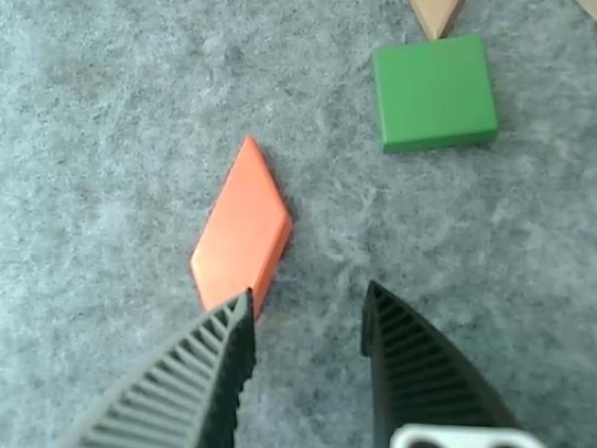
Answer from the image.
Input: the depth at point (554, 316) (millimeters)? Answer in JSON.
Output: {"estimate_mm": 132}
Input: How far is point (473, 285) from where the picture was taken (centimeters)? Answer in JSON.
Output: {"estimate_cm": 13.7}
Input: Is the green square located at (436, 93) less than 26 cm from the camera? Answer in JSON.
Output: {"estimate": true}
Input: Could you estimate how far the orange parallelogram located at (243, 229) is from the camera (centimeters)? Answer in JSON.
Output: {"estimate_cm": 14.4}
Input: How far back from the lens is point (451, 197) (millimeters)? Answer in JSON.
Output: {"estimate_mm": 145}
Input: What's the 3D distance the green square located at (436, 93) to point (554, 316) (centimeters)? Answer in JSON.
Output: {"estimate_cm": 7.0}
